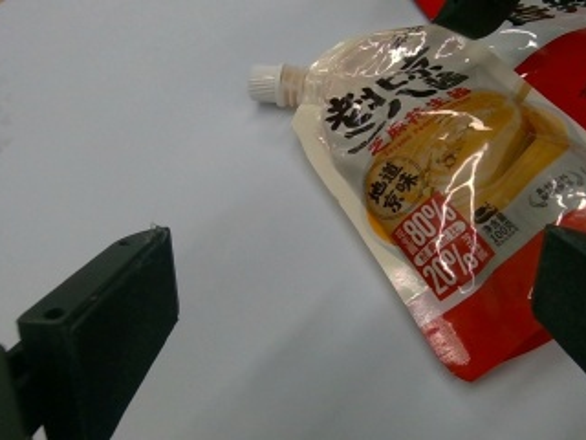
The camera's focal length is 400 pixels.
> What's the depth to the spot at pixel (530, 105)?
14.5 cm from the camera.
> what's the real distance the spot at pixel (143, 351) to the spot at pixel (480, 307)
About 9.6 cm apart.
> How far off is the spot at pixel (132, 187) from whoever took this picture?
Depth: 19.5 cm.
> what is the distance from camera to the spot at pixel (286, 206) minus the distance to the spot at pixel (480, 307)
The gap is 4.8 cm.
